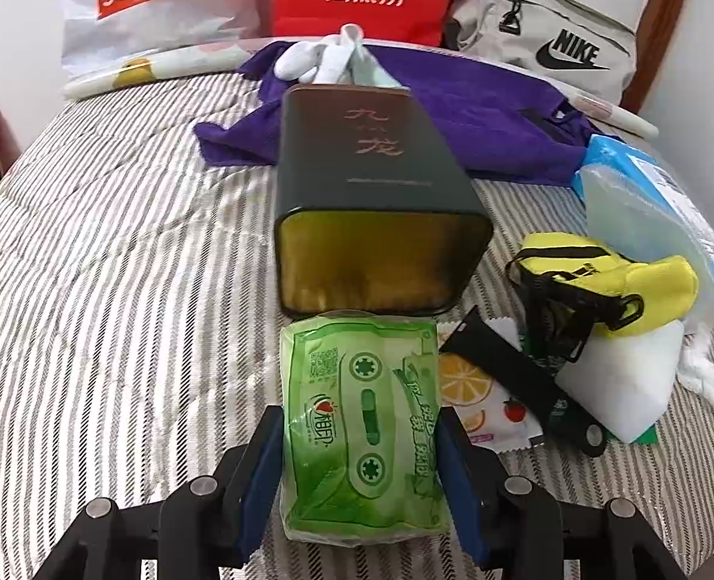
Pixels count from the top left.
What's the z-distance of the dark green rectangular tin box seen at (375, 188) from the camera? Round it.
5 inches

Is the white foam block seen at (622, 378) at less than 2 inches from the camera?
1: Yes 2: No
2

I'd like the distance from the camera to the crumpled purple cloth seen at (462, 109).
1: 8 inches 2: 13 inches
2

Tell me the distance from the viewpoint to point (143, 134).
1: 5 inches 2: 10 inches 3: 19 inches 4: 3 inches
2

